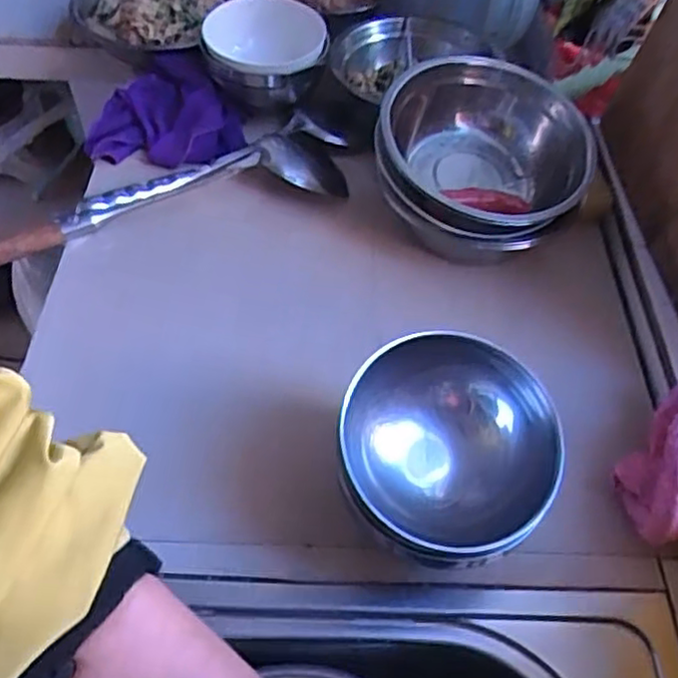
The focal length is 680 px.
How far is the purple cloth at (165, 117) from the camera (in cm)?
73.3
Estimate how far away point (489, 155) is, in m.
0.577
